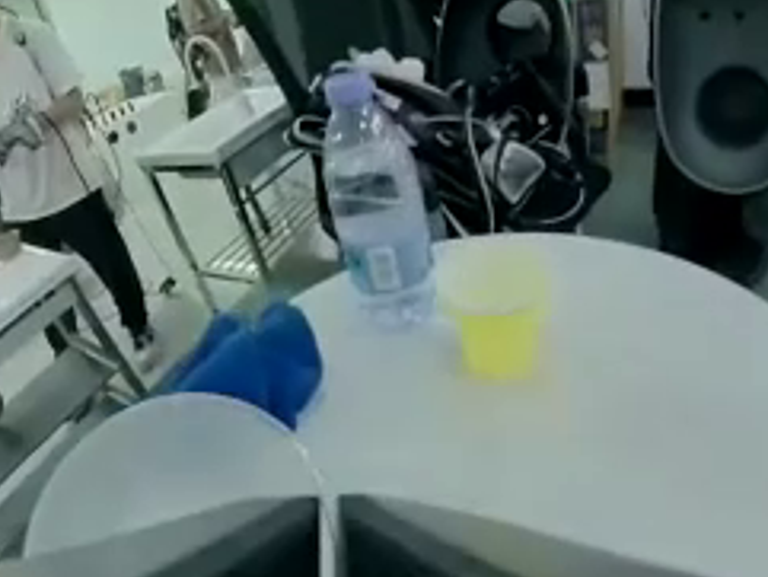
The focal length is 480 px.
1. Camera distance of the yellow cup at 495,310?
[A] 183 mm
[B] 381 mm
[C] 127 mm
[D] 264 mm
[D]
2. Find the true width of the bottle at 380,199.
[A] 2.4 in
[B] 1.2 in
[A]
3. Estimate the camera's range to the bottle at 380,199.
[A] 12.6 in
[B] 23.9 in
[A]
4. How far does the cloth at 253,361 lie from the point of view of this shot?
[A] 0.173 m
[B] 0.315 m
[B]
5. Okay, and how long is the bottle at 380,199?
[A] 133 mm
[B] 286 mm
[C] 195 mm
[C]
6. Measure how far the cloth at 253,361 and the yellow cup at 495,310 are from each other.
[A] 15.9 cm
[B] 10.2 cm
[A]
